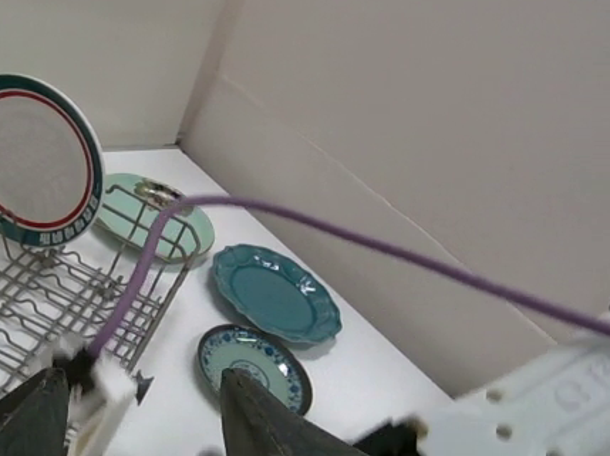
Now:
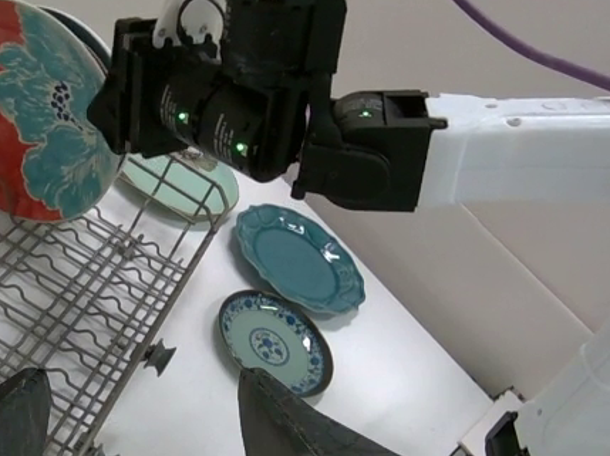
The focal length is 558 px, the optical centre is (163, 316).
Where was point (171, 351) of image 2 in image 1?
[149, 381]
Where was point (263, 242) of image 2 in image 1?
[240, 279]
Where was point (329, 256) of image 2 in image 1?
[305, 289]
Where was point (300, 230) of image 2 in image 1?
[275, 267]
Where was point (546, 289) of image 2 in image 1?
[509, 305]
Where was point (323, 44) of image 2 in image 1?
moved
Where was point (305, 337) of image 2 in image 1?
[283, 366]
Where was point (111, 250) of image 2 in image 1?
[92, 292]
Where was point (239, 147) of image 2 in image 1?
moved
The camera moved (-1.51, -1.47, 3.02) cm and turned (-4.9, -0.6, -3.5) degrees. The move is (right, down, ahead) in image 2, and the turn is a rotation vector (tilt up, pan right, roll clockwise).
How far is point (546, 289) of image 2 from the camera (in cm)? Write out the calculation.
Match in image 1: (509, 305)
Lens distortion: too large to triangulate
Depth by eye: about 74.0 cm
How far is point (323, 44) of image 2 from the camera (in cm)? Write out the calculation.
Match in image 1: it moved, so can't triangulate
Depth by eye: about 31.8 cm
